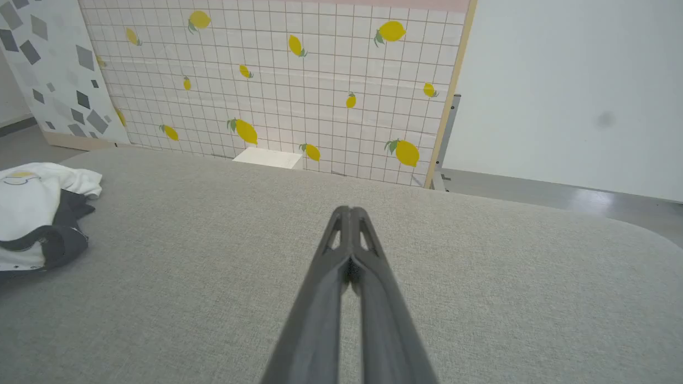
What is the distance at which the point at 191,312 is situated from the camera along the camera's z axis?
0.767 ft

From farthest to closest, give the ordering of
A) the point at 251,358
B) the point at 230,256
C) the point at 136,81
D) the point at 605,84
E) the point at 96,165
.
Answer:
the point at 136,81 > the point at 605,84 > the point at 96,165 > the point at 230,256 > the point at 251,358

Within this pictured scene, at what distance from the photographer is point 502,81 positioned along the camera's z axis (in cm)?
90.5

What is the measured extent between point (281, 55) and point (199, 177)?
570 millimetres

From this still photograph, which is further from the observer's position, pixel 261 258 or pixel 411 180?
pixel 411 180

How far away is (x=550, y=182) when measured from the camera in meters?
1.054

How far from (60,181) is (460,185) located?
111.7cm

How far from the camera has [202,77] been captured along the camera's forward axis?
92.4cm

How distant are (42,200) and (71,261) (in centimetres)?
7.6

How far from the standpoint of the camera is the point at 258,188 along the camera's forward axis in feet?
1.334

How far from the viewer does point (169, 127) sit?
41.96 inches

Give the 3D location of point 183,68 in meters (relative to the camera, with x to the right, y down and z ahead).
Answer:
(-0.544, -0.427, 0.919)

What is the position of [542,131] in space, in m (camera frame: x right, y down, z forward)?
(0.716, -0.216, 0.961)

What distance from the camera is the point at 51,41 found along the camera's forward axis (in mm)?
956

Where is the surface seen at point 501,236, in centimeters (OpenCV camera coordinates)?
(20.5, 5.7, 34.8)

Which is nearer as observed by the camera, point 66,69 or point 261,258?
point 261,258

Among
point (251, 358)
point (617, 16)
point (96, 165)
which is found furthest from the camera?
point (617, 16)

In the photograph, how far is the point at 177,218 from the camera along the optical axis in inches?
13.22

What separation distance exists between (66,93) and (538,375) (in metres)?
1.658

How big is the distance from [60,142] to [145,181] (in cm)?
136.4

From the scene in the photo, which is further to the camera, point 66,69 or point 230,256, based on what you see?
point 66,69

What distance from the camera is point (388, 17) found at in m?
0.725

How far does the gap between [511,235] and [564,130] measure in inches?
34.01
